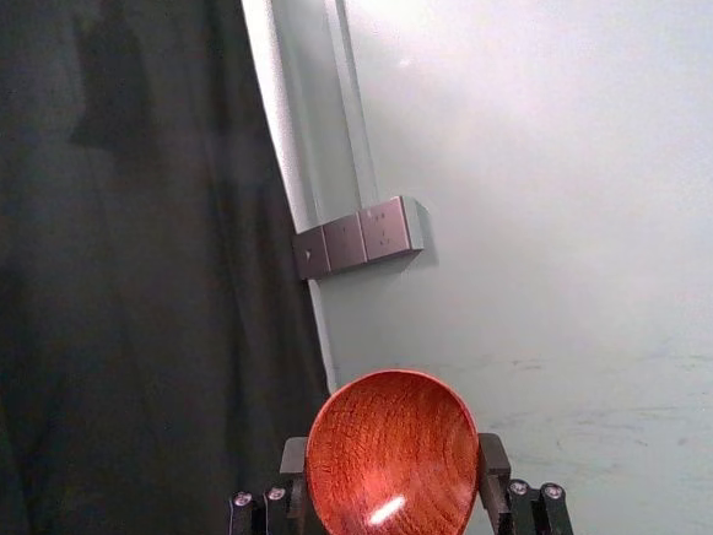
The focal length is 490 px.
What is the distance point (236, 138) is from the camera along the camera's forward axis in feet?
2.959

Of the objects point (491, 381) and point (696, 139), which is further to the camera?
point (491, 381)

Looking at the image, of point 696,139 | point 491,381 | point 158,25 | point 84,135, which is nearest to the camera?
point 696,139

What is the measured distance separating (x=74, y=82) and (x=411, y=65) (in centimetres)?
53.9

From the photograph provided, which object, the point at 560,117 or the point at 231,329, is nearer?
the point at 560,117

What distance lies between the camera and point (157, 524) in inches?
29.82

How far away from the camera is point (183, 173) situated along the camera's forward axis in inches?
33.53

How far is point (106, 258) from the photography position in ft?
2.516

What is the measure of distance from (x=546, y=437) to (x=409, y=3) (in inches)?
26.45

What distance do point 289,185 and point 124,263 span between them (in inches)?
12.73

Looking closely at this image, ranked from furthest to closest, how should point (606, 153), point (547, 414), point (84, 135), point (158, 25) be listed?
point (158, 25)
point (84, 135)
point (547, 414)
point (606, 153)

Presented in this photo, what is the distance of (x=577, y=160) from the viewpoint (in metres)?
0.609

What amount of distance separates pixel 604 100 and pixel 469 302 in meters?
0.319

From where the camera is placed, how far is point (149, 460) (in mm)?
761

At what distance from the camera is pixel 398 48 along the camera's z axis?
763 mm

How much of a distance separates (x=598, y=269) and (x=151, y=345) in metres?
0.675

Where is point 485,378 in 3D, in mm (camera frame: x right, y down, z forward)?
(191, 165, 712)

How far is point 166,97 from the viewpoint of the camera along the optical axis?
2.794ft

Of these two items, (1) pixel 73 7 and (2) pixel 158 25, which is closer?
(1) pixel 73 7

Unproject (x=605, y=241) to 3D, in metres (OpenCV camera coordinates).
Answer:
(0.309, -0.033, 0.594)

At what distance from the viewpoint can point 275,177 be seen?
3.033 ft

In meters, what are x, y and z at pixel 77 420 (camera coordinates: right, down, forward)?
(-0.418, 0.229, 0.718)

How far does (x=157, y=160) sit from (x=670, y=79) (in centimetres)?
75.4
